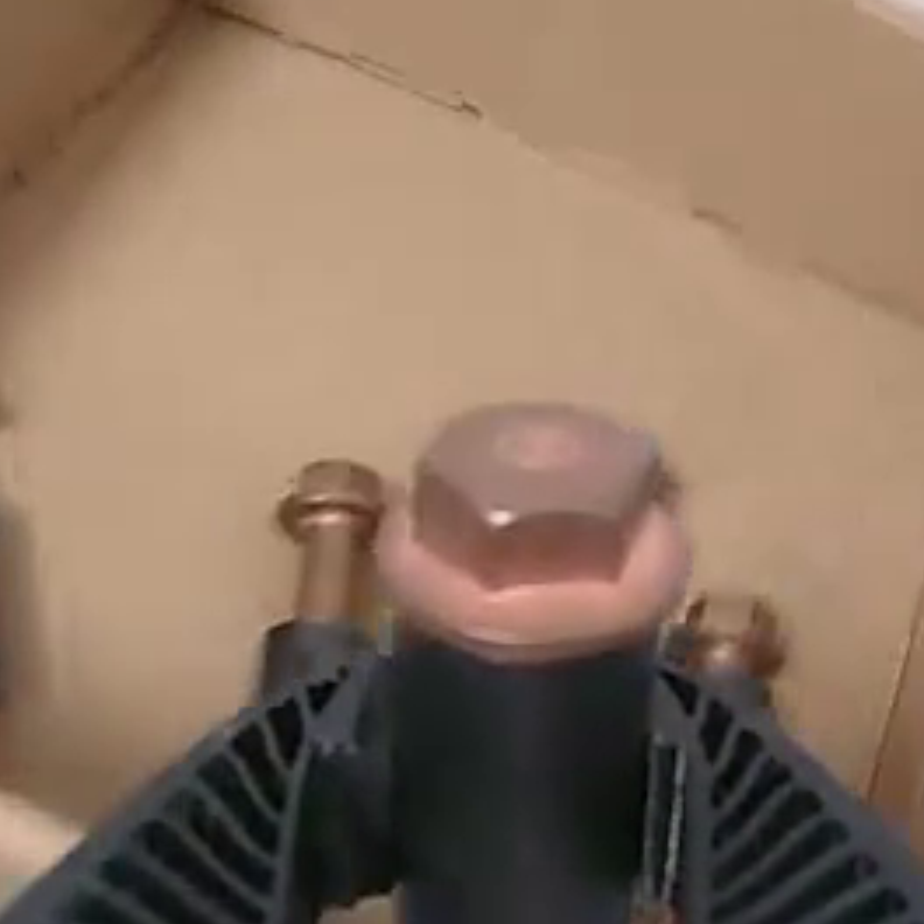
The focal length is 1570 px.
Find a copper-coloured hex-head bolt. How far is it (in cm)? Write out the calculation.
Location: (337, 498)
Edges: (330, 460), (330, 621)
Span in the image = 621 - 460 = 161 px
Physical span ≈ 2.9 cm
Distance = focal length · physical span / span in the image = 1570 · 2.9 / 161 = 28.3 cm
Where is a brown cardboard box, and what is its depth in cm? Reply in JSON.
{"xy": [320, 113], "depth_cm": 32.9}
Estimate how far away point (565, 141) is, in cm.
33.1
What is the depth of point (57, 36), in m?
0.28
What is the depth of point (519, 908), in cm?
11.9
